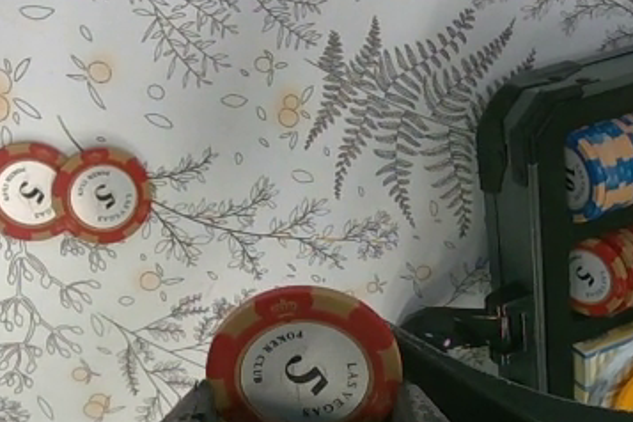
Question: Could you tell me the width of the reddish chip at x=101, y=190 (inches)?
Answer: 1.4 in, roughly.

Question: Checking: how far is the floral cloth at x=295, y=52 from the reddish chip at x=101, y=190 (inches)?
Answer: Just about 3.8 in.

